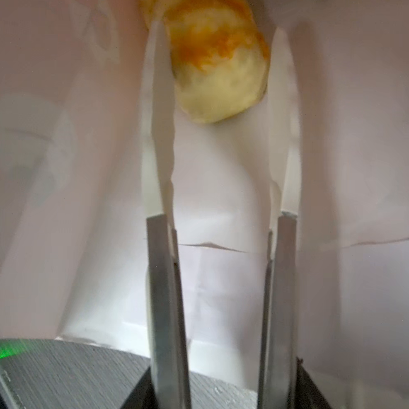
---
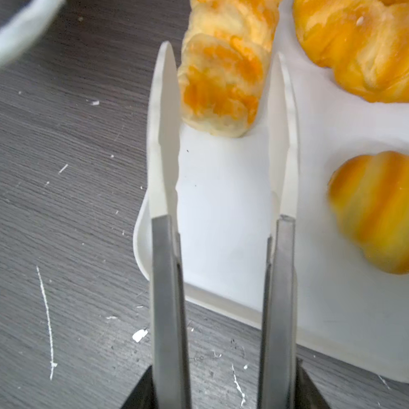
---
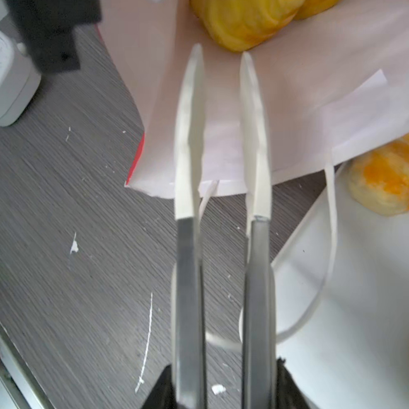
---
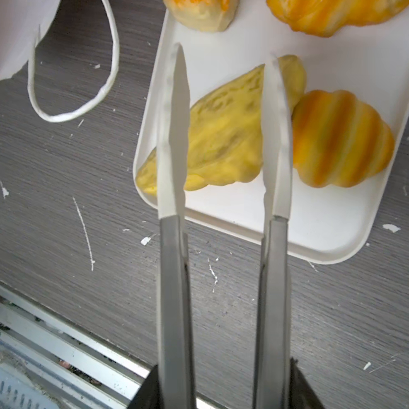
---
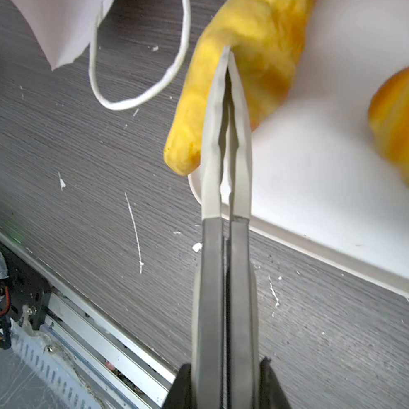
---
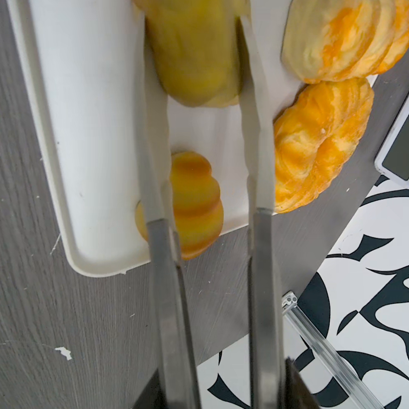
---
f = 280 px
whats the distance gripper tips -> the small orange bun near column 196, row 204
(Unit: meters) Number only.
0.122
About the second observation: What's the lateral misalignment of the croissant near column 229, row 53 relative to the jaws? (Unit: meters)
right 0.005
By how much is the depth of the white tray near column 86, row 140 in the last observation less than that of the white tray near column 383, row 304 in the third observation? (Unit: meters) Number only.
0.063
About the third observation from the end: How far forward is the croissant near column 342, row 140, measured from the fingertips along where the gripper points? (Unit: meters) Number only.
0.132
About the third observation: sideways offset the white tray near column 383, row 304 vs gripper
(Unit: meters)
right 0.134
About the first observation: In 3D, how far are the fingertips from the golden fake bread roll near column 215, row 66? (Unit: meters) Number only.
0.131
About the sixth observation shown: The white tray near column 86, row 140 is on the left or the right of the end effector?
left
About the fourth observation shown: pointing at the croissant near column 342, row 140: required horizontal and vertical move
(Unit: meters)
right 0.083 / up 0.047
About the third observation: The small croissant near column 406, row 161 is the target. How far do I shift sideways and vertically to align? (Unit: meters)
right 0.139 / up 0.030
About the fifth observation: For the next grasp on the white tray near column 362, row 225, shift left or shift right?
right
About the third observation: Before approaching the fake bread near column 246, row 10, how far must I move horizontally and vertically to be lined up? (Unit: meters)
right 0.018 / up 0.123
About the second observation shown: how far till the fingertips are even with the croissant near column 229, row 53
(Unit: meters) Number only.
0.133
